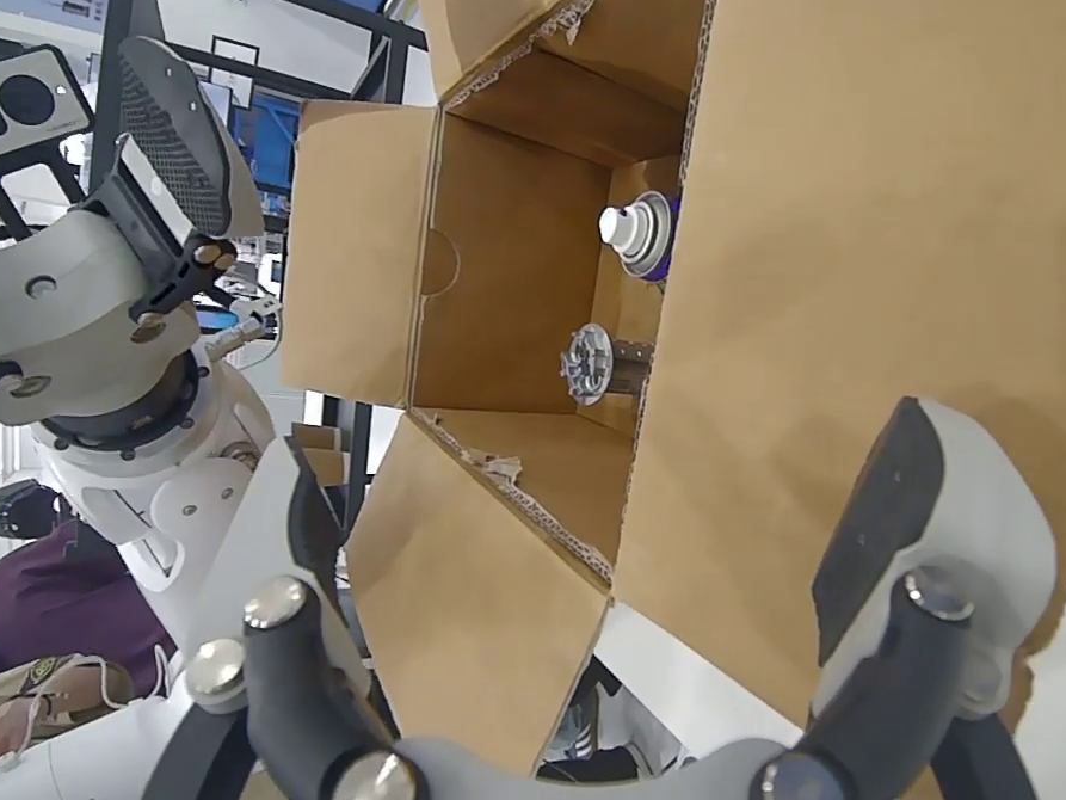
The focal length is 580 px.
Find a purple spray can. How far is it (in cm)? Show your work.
Pixel: (641, 231)
Endpoints: (628, 273), (645, 193)
Apparent size = √((645 − 628)² + (273 − 193)²) = 82 px
Real size ≈ 4.1 cm
Depth = focal length × real size / apparent size = 580 × 4.1 / 82 = 29.0 cm
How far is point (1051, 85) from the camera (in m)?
0.107
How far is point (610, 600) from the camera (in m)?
0.204
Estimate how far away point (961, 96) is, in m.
0.120
